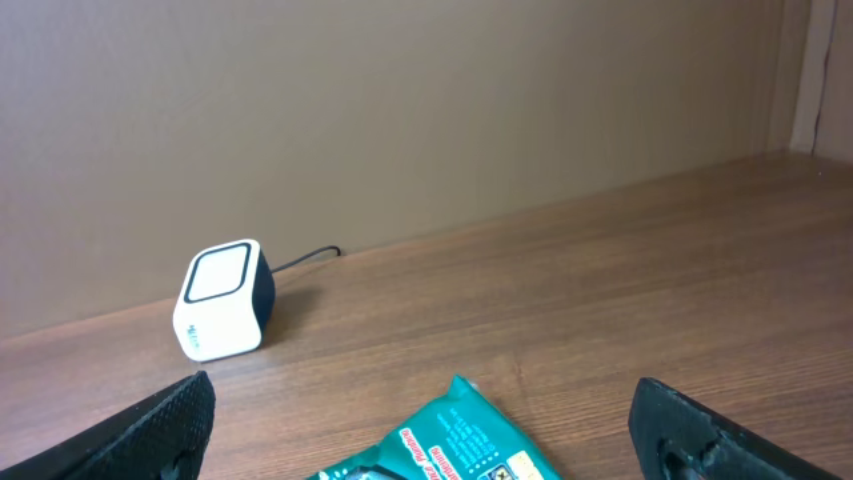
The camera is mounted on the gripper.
Relative to the gripper, the package is on the right.
Counting only the direction the gripper points, the package is ahead of the jaw tips by 12.0 centimetres.
The up/down offset of the package from the tool axis, in the gripper's frame, is 15.6 centimetres down.
